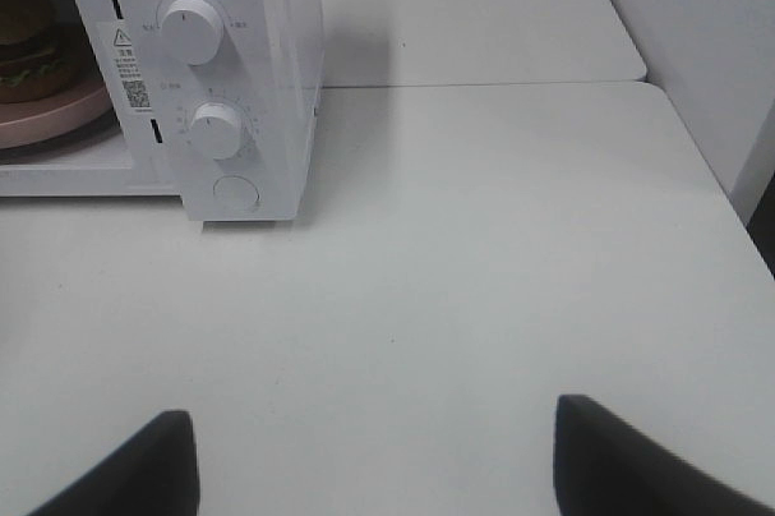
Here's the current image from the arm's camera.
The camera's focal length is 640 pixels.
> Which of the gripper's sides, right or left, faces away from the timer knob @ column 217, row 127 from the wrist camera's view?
right
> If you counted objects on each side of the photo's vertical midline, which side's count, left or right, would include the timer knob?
left
